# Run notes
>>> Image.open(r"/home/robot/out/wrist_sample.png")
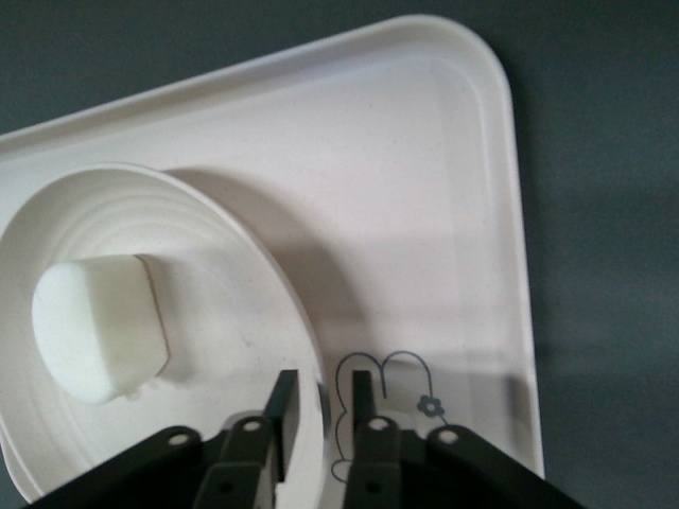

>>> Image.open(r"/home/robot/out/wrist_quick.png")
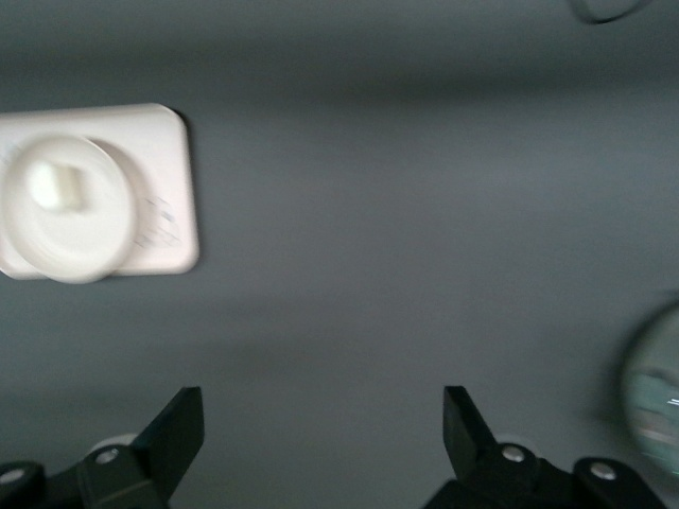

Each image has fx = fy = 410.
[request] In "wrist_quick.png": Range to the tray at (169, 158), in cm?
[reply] 54.2
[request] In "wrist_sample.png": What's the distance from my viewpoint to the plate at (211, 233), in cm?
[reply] 17.6
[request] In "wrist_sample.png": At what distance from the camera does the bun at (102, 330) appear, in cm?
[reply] 16.4
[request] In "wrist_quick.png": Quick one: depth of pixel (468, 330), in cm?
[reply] 54.5
